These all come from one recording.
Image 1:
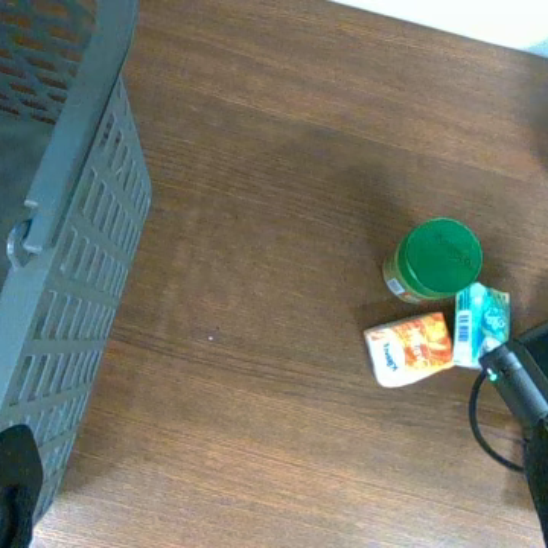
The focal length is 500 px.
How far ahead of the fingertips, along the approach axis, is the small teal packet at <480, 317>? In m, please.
About 0.323 m
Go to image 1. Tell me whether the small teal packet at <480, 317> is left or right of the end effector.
Right
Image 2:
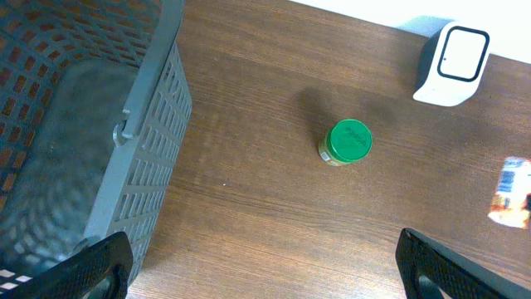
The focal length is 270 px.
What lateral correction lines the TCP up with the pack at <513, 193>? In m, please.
Right: 0.303 m
